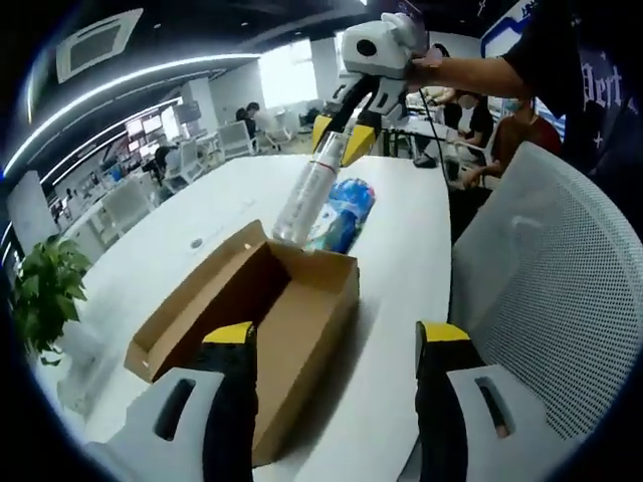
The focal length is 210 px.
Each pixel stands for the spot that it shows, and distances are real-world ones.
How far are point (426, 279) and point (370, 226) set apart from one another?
0.610 feet

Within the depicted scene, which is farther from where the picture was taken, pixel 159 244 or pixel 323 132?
pixel 159 244

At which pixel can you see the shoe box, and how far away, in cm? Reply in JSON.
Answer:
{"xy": [292, 321], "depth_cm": 30.6}

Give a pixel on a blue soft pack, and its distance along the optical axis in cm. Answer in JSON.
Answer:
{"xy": [343, 213], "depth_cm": 42.4}

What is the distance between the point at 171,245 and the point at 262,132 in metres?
3.188

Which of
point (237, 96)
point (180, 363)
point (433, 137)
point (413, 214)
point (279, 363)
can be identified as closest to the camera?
point (180, 363)

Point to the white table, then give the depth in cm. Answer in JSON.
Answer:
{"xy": [402, 281], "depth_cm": 34.7}

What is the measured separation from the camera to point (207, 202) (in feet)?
2.344

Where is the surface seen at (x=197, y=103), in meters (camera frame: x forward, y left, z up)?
(2.750, 2.408, 2.331)

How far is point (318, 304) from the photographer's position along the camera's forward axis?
327 mm

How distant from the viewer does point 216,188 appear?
2.682 ft

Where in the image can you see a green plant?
(40, 301)

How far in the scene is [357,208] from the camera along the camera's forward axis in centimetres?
46.4

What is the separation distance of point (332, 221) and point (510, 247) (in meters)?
0.299

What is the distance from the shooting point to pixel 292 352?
26.2 cm

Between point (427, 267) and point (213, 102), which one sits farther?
point (213, 102)

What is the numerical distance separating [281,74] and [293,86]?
530 mm

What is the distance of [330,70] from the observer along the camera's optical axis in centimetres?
402.7

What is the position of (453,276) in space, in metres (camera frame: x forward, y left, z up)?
(0.350, -0.231, -0.082)

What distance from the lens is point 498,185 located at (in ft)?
0.924

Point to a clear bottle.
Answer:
(305, 197)

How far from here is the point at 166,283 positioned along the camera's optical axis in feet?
1.271
